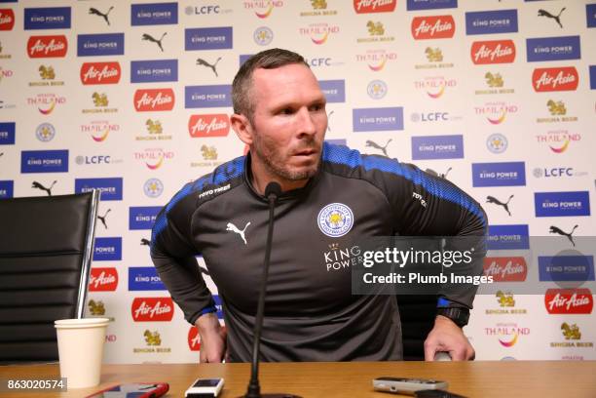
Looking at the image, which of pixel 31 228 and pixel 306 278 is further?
pixel 31 228

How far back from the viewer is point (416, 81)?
3119 millimetres

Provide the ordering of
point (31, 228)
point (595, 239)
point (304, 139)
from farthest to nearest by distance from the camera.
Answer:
point (595, 239) > point (31, 228) > point (304, 139)

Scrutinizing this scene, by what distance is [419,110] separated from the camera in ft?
10.2

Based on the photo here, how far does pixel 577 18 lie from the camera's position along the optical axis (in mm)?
3074

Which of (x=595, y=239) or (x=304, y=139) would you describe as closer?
(x=304, y=139)

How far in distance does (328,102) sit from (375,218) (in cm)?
176

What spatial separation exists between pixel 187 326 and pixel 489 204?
6.23ft

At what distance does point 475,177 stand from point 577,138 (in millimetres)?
619

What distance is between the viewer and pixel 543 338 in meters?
2.97

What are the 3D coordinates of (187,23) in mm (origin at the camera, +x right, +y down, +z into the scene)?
(-687, -1086, 3256)

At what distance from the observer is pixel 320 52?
3168 millimetres

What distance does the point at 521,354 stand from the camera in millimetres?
2953

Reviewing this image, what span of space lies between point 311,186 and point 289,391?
0.76 meters

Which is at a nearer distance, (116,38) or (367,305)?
(367,305)

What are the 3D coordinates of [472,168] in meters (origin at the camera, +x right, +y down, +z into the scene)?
(1.01, -0.18, 3.04)

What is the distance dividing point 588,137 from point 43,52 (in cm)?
335

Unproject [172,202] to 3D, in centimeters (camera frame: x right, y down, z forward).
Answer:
(-40, 1, 168)

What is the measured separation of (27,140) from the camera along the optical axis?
10.7ft

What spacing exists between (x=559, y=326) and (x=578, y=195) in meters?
0.75

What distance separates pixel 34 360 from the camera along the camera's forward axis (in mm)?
1678

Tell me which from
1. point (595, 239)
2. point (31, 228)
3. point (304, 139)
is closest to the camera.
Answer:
point (304, 139)

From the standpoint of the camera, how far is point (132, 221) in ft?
10.4
